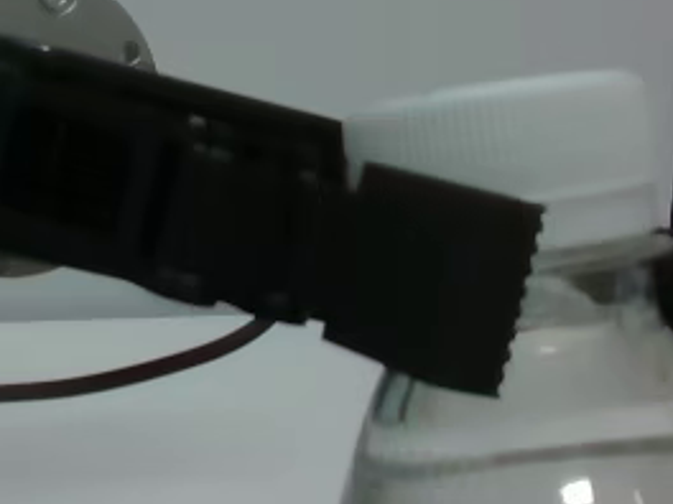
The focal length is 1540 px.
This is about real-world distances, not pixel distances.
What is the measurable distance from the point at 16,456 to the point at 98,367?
0.335ft

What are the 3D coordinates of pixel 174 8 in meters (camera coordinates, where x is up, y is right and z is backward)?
(0.118, -0.078, -0.741)

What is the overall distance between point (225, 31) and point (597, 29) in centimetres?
19.9

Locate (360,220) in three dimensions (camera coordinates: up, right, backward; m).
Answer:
(0.004, 0.003, -0.194)

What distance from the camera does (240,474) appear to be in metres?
0.63

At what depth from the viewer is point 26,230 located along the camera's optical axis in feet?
0.66

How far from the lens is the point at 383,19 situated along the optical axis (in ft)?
2.54

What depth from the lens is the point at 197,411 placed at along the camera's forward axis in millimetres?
684

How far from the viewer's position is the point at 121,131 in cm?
19.8

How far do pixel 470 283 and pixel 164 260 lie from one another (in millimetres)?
39

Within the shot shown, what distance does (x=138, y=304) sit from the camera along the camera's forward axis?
791mm

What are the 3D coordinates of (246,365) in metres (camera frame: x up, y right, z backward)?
(-0.054, -0.043, -0.741)

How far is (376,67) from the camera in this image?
78.2cm

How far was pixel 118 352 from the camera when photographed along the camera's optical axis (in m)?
0.74

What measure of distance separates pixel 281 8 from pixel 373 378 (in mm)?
186

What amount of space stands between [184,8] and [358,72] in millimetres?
97

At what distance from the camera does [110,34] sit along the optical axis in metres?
0.27

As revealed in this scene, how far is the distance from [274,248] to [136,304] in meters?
0.60
